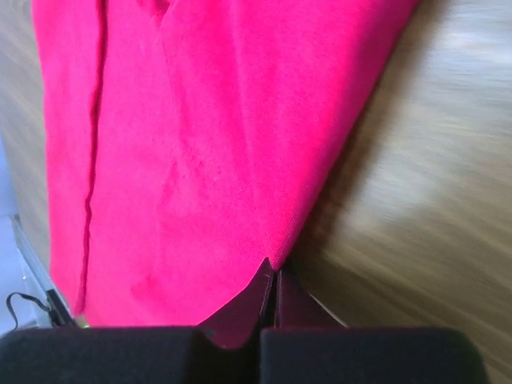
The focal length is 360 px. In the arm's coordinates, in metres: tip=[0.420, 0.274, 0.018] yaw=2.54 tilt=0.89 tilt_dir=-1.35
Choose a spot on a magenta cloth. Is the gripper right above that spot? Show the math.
Magenta cloth: pixel (200, 117)
Spot straight below the gripper: (281, 264)
Offset right in the image ≈ -0.044 m
Offset up in the image ≈ 0.060 m
Image right, in the arm's axes = (cos(yaw), sin(yaw)) = (cos(2.54), sin(2.54)) = (-0.824, 0.566)
Image up, in the arm's axes = (-sin(yaw), cos(yaw)) = (-0.566, -0.824)
Move = offset right × image right + offset up × image up = -0.044 × (-0.824, 0.566) + 0.060 × (-0.566, -0.824) = (0.002, -0.074) m
Goal = tip + move = (0.420, 0.274) + (0.002, -0.074) = (0.422, 0.200) m
Distance to move = √(0.002² + (-0.074)²) = 0.074 m
Lined up (within 0.02 m)? 0.074 ≥ 0.02, so no
